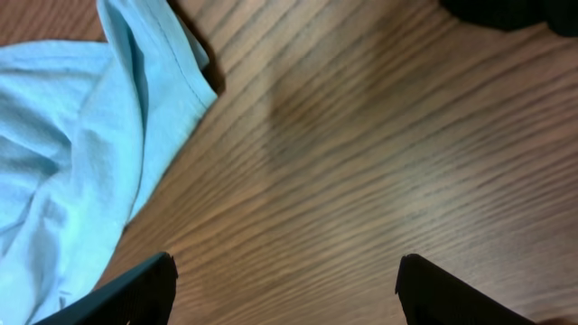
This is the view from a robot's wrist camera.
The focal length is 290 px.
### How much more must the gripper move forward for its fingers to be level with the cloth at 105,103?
10.1 centimeters along the approach axis.

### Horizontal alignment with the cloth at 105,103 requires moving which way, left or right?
Confirmed: left.

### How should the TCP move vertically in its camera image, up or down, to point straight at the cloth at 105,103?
Nudge it up.

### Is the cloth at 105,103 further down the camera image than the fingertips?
No.

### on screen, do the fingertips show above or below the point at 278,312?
In the image, the fingertips are above the point at 278,312.

